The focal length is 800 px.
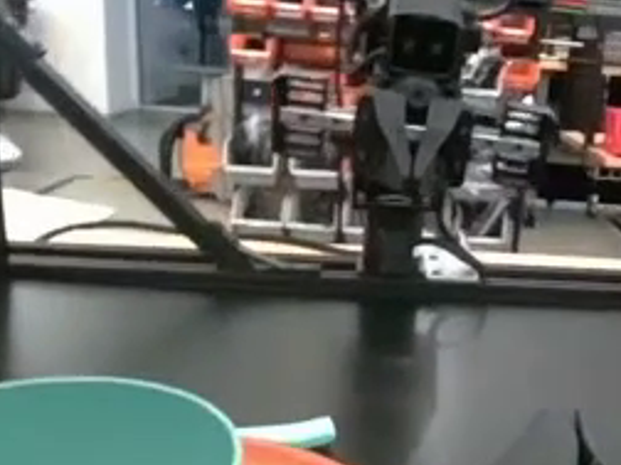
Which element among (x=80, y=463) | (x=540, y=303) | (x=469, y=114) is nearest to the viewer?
(x=80, y=463)

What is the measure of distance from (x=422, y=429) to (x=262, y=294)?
0.267 m

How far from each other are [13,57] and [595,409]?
0.523 metres

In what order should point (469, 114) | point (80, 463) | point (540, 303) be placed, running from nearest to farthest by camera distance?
1. point (80, 463)
2. point (469, 114)
3. point (540, 303)

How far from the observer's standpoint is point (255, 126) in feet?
7.037

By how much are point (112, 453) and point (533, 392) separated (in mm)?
288

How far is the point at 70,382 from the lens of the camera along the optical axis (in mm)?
373

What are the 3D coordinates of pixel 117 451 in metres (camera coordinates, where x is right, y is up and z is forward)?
(-0.082, -0.097, 0.367)

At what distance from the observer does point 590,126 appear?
232.8 cm

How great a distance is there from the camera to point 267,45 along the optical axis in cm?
210.5

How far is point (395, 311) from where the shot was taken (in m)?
0.681

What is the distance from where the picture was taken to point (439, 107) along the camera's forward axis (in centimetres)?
52.0

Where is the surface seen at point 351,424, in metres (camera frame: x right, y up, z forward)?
(0.026, -0.118, 0.486)

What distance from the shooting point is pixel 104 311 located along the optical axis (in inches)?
26.41

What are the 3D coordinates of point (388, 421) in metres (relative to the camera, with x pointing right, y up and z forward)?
(0.049, -0.118, 0.489)

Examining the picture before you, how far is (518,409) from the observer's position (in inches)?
19.86

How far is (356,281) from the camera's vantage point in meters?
0.711

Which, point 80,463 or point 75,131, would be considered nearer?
point 80,463

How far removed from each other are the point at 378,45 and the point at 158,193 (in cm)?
24.6

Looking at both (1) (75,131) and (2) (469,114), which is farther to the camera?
(1) (75,131)

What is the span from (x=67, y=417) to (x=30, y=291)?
36.1 cm

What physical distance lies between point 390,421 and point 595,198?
315.2 centimetres
